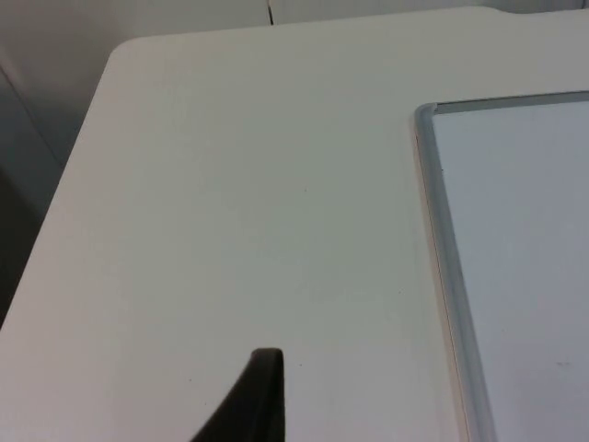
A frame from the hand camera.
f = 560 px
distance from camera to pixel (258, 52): 0.70 metres
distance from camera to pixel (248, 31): 0.73 metres
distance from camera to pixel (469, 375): 0.40 metres
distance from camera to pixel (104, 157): 0.60 metres
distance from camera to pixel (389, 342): 0.42 metres
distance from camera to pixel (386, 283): 0.46 metres
